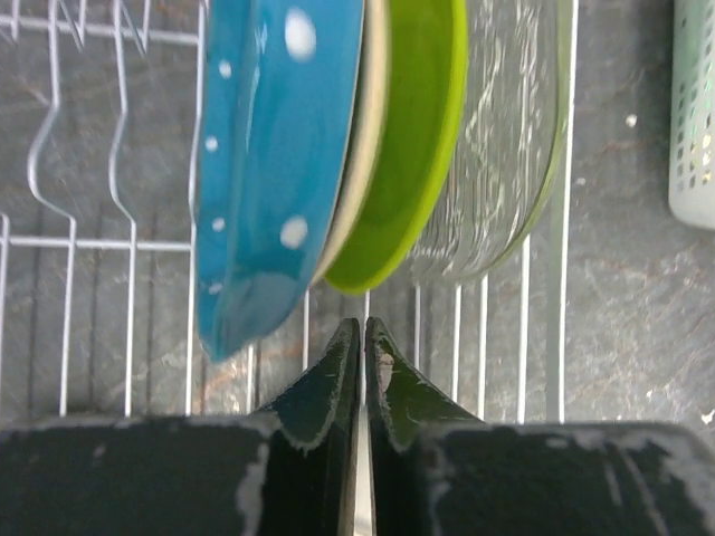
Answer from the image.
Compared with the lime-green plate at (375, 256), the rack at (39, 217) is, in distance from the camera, farther.
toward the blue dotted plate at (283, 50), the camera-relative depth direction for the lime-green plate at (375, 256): closer
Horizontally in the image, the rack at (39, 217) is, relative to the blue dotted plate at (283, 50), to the left.
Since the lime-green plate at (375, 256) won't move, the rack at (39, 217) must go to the right in the image to meet it.
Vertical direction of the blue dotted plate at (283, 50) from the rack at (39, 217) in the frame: up
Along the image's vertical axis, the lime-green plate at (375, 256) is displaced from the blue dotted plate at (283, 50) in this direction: down.
